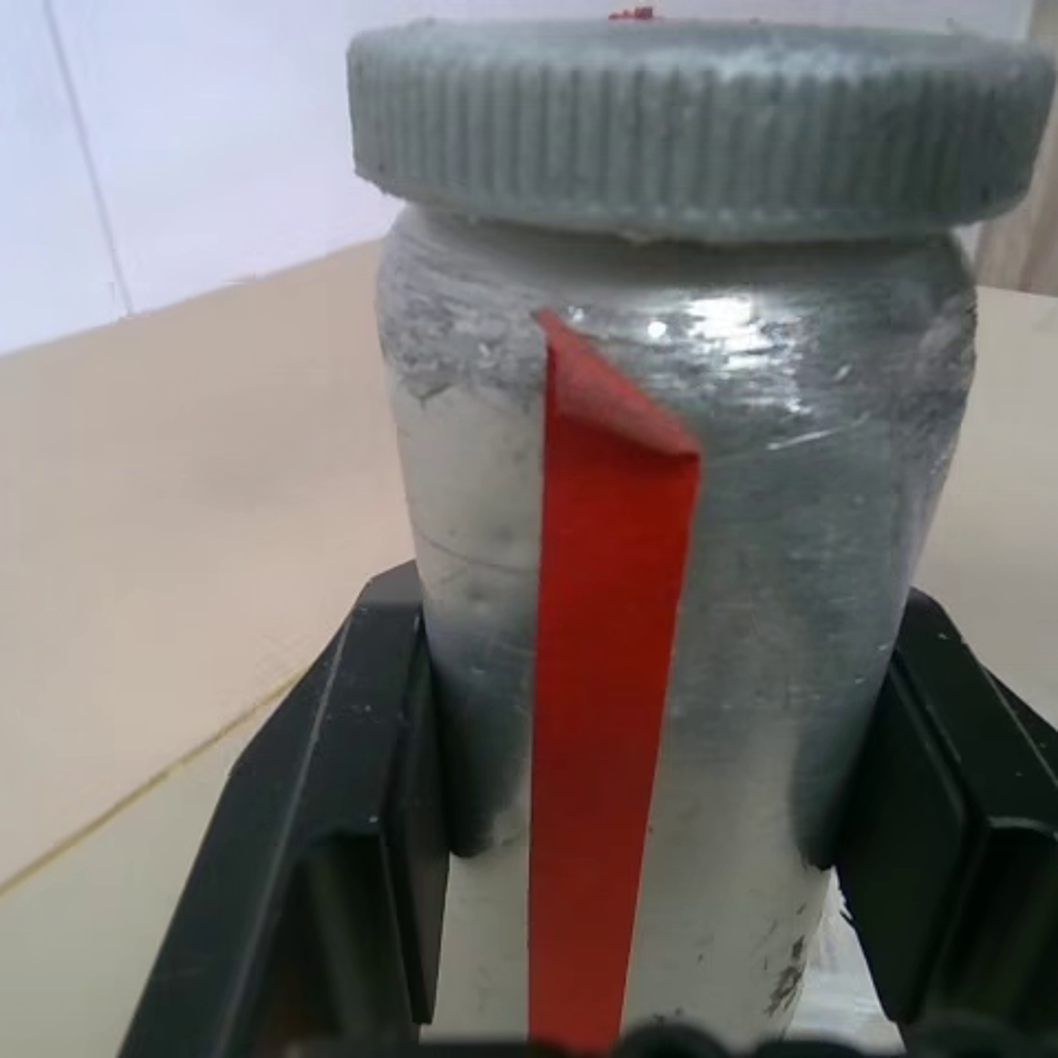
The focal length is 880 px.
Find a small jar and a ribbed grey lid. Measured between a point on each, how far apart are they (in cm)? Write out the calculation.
Small jar: at (790, 347), depth ≈ 5.5 cm
Ribbed grey lid: at (477, 122), depth ≈ 5.3 cm
Offset across the image ≈ 2.4 cm
Depth offset = 5.5 - 5.3 = 0.2 cm
Straight-line distance = √(offset across the image² + depth offset²) = √(2.4² + 0.2²) = 2.4 cm
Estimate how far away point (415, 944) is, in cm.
6.5
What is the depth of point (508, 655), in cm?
6.6
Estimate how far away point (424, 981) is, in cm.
6.7
